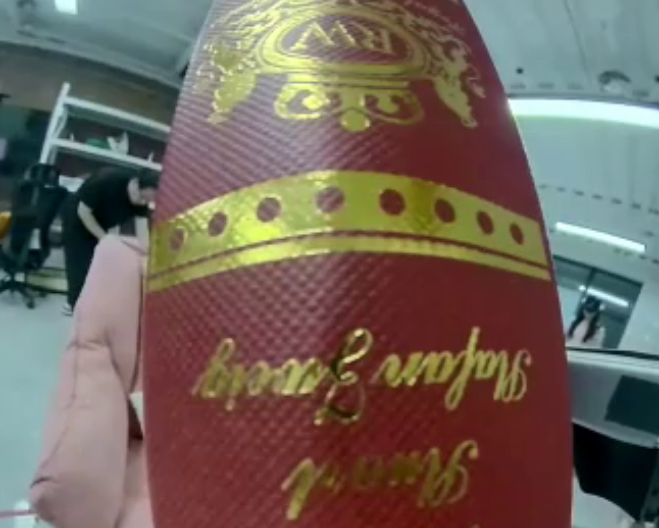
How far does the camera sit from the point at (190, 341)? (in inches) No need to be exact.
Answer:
2 in
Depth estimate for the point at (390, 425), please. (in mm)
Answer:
36 mm
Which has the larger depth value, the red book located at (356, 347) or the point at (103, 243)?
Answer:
the point at (103, 243)
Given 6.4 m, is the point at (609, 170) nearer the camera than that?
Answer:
yes
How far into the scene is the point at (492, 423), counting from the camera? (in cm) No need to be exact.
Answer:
4 cm
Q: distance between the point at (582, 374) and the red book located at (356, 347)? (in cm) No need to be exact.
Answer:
13 cm
